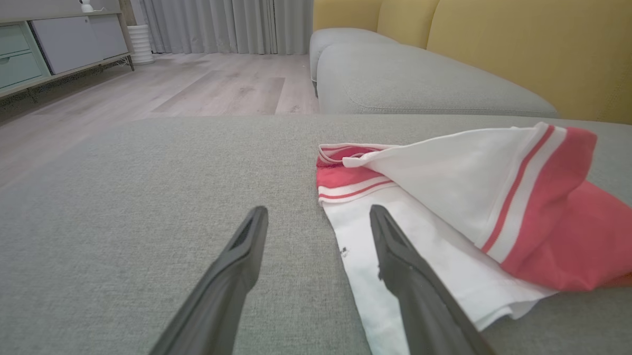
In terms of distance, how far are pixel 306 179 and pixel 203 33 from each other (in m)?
3.56

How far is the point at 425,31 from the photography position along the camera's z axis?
151.7 centimetres

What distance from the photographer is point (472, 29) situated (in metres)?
1.08

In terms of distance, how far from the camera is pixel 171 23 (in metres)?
3.00

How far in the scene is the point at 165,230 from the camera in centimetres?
19.4

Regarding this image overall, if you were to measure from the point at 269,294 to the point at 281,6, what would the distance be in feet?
11.54

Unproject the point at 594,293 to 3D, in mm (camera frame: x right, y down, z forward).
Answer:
(185, 76, 155)

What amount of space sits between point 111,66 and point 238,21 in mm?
1417

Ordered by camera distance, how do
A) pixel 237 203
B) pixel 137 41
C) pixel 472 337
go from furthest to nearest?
pixel 137 41, pixel 237 203, pixel 472 337

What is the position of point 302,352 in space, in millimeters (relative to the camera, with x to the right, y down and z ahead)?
(-7, 92, 129)

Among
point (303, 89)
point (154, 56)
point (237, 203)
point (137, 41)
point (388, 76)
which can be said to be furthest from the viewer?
point (154, 56)

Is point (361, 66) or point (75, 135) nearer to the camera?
point (361, 66)

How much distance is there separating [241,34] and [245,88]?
1626mm

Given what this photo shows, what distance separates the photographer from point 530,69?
77.0 cm

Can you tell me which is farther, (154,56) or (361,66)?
(154,56)

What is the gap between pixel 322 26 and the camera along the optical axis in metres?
2.45

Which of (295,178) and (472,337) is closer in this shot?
(472,337)

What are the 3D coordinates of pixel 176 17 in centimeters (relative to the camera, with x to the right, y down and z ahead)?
(-159.2, -182.4, 297.9)

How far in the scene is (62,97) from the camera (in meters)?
1.69

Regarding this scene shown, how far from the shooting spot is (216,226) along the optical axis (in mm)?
198

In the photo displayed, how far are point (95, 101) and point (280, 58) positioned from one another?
1.91m

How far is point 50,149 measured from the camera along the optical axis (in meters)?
1.09

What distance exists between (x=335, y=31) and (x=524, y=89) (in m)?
1.67
